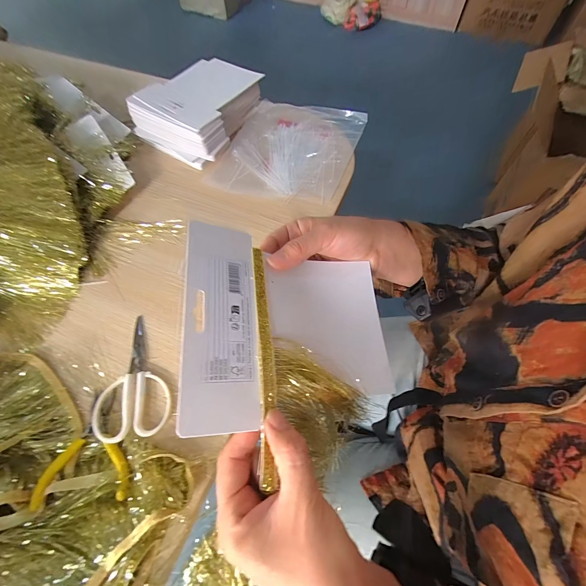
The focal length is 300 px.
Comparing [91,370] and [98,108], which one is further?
[98,108]

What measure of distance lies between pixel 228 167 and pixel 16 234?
1.021 feet

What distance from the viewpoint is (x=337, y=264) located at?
30.0 cm

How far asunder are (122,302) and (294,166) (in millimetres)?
337

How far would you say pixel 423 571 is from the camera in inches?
8.38

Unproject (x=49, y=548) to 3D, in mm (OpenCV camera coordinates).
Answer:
(-218, 229, 267)

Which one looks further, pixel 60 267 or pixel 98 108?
pixel 98 108

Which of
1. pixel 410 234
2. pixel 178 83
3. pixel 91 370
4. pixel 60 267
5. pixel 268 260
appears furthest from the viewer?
pixel 178 83

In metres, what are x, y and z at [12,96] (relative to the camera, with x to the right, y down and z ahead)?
(-0.435, -0.304, 0.462)

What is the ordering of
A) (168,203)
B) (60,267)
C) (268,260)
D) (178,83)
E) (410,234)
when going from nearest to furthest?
(268,260)
(410,234)
(60,267)
(168,203)
(178,83)

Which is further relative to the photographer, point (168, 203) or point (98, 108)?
point (98, 108)

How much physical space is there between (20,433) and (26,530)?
0.314 ft

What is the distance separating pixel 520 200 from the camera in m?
1.08

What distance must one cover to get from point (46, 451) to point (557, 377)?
0.47 meters

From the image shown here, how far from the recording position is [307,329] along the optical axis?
251 mm

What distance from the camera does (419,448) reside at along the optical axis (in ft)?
1.30

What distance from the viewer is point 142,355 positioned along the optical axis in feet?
1.20

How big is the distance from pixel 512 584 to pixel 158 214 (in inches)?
21.83

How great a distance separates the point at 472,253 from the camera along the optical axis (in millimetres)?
331

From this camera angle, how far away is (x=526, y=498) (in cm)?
19.6

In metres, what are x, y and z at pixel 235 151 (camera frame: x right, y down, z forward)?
(-0.100, -0.246, 0.516)

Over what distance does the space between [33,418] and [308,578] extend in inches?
13.52

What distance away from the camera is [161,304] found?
0.40 meters
